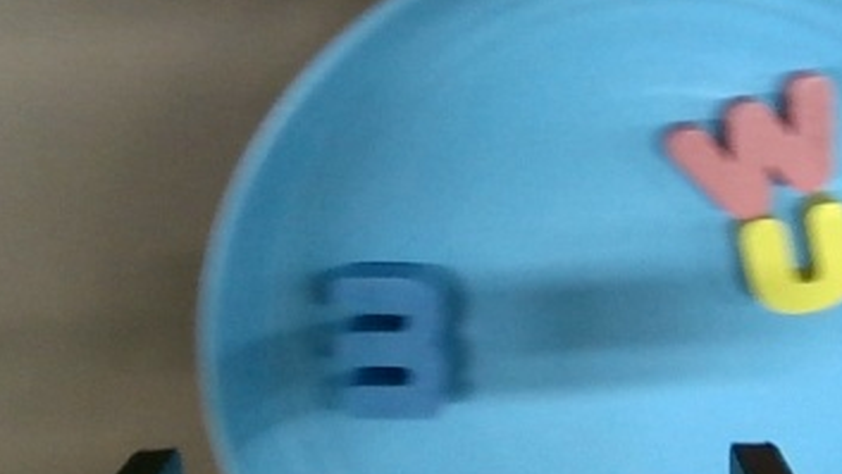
- Guess how far the blurred blue letter at (389, 341) is from the lens.
- The camera is 20.7 cm from the blurred blue letter at (389, 341).
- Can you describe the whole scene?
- A round, light blue dish, partly out of frame, sits on a blurry brown surface. Inside it, a pinkish-red W-shaped piece touches a yellow U-shaped piece at the right, while a darker blue letter-like piece lies apart from them, lower and to the left. Two dark tips, probably the gripper's fingers, poke in at the bottom edge.
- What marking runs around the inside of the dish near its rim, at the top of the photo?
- Faint curved ridges
- Edge to edge, how wide is the blurred blue letter at (389, 341)?
- I'd say 2.6 cm.
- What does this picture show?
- It shows a few colourful toy letters lying in a round, light blue dish on a brownish surface.
